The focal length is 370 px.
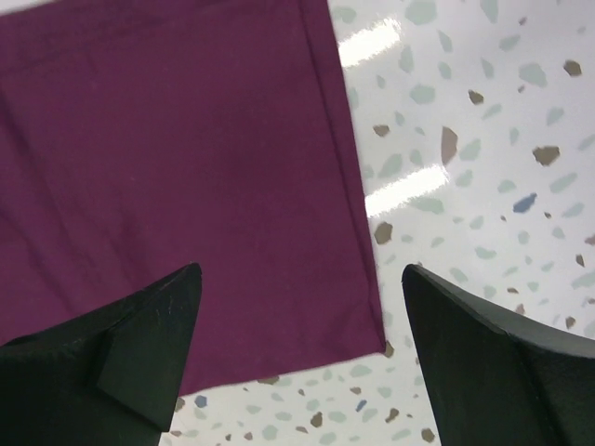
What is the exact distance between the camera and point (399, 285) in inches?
12.00

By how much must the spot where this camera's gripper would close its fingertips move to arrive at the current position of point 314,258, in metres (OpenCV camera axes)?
(0.009, 0.006, 0.143)

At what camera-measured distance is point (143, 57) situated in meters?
0.240

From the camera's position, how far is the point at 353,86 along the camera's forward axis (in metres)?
0.249

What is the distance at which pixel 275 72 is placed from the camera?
0.245 meters

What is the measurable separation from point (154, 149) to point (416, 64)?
191 millimetres

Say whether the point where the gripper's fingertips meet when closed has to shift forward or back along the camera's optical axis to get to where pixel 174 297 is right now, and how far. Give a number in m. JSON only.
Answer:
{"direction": "back", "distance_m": 0.031}

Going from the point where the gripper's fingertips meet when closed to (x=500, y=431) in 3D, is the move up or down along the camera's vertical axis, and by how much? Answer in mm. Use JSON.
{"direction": "down", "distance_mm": 25}

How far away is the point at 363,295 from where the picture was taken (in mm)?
305

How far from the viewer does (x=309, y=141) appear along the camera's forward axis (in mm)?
261

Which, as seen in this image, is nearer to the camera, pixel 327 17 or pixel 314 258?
pixel 327 17

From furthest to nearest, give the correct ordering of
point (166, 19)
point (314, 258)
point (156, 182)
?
1. point (314, 258)
2. point (156, 182)
3. point (166, 19)

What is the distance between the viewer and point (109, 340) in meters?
0.079

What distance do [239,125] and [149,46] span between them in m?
0.076

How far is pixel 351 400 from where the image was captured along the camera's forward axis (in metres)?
0.349

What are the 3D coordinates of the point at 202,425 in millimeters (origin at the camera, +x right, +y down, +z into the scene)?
(-101, 193, 357)

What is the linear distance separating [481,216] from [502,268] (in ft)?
0.170

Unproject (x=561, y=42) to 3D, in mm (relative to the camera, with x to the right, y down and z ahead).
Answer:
(171, -124, 241)

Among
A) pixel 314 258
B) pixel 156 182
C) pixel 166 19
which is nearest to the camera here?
pixel 166 19

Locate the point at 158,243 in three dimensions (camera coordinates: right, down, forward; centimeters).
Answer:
(-11.5, 1.2, 28.7)

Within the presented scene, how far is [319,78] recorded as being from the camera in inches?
9.71

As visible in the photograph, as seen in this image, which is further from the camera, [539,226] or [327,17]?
[539,226]

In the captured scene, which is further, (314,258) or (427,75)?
(314,258)

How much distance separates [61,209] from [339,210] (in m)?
0.211

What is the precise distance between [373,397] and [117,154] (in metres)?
0.306

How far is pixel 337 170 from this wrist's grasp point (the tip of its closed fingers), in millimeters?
136
